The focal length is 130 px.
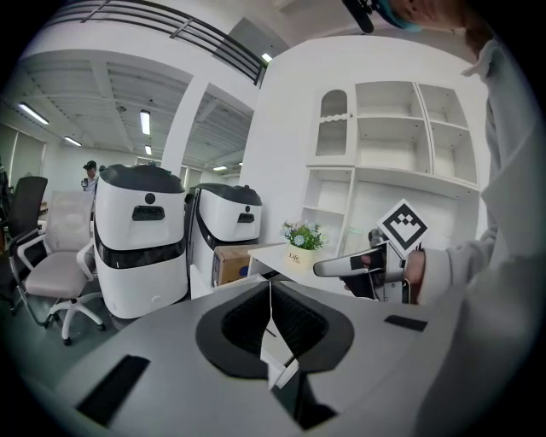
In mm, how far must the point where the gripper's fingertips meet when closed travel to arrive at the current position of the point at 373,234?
214

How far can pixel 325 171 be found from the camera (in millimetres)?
722

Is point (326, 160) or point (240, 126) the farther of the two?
point (240, 126)

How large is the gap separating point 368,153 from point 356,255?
910 mm

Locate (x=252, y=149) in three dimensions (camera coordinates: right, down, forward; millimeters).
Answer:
(-233, -902, 1537)

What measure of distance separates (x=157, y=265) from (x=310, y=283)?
771 mm

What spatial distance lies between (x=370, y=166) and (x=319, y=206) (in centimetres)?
47.8

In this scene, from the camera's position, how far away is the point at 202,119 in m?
1.890

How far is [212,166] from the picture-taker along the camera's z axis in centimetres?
504.3

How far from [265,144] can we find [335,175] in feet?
3.248

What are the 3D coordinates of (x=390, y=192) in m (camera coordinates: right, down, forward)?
(0.751, -0.171, 0.632)

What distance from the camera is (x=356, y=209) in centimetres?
78.1

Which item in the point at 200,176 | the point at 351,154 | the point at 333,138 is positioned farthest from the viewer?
the point at 200,176

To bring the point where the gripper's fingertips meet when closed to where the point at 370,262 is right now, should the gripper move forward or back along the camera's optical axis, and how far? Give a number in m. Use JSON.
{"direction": "forward", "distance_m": 0.067}

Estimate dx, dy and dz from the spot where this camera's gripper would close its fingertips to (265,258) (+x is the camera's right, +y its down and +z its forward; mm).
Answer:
(-30, 107, 410)

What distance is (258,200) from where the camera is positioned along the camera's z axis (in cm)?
107.3

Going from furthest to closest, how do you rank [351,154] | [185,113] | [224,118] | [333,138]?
[224,118], [185,113], [333,138], [351,154]

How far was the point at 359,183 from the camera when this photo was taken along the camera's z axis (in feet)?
2.510

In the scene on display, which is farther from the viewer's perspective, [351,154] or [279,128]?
[279,128]

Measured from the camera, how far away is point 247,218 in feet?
3.248

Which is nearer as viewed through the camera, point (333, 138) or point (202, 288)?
point (202, 288)

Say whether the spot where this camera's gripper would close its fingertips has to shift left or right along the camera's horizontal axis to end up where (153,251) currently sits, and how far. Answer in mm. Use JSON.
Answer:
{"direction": "left", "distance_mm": 629}

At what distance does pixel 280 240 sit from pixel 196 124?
282.3 cm

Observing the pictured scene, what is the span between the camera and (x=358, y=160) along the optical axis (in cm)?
65.8

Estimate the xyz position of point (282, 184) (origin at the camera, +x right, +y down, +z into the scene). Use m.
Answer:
(0.111, -0.329, 1.189)

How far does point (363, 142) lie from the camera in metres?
0.723

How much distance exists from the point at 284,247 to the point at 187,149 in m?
5.122
